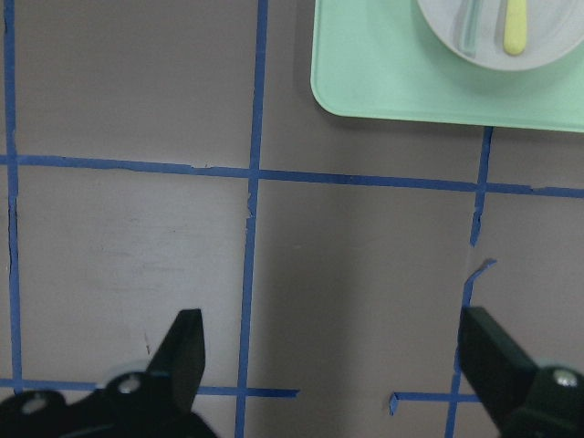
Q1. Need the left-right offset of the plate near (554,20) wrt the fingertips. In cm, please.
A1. right 23.5 cm

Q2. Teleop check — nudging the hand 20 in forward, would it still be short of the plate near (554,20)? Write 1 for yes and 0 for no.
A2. 0

